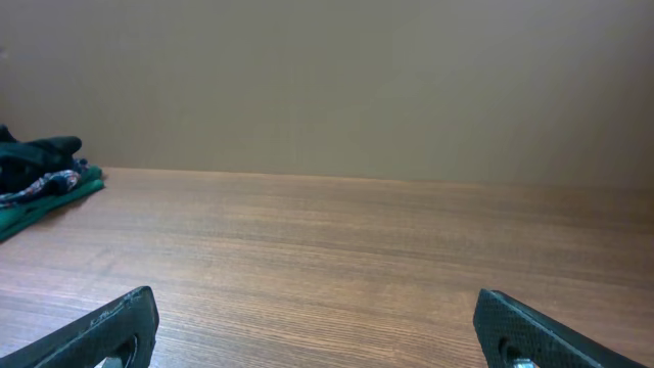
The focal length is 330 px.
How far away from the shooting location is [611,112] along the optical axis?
500mm

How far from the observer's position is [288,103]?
1.990 ft

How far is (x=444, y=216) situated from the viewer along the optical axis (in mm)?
492

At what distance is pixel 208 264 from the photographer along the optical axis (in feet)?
1.382

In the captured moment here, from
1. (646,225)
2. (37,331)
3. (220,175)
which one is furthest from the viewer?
(220,175)

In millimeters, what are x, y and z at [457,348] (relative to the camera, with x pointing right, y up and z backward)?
(119, -147, -292)

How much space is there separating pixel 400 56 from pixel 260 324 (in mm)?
440

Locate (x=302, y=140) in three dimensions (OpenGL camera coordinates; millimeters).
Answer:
(-40, 81, -632)

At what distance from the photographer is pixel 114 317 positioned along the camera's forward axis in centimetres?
7.5

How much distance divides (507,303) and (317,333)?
26.5 centimetres

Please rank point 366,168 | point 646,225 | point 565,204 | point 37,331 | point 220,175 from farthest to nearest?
point 220,175
point 366,168
point 565,204
point 646,225
point 37,331

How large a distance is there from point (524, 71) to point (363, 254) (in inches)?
14.72

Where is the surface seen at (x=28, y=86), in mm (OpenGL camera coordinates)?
(-648, 212, -719)

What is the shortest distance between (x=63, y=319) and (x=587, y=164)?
2.474 feet

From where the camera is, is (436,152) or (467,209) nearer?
(467,209)

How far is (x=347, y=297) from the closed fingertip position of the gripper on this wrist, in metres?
0.276

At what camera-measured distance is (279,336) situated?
0.314 meters

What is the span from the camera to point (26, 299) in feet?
1.247

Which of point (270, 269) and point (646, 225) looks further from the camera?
point (646, 225)

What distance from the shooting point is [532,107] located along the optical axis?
52.1cm

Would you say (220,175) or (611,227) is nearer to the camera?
(611,227)

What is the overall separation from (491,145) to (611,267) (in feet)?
0.817

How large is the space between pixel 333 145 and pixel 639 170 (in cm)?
49.9

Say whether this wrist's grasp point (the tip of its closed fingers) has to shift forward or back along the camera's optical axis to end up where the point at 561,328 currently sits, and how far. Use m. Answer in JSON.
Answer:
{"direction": "back", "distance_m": 0.026}

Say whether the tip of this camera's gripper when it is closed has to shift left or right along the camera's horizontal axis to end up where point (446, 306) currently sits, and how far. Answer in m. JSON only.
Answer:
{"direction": "right", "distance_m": 0.125}

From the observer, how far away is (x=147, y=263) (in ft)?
1.405

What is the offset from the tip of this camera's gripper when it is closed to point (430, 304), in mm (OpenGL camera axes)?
(111, -90, -246)
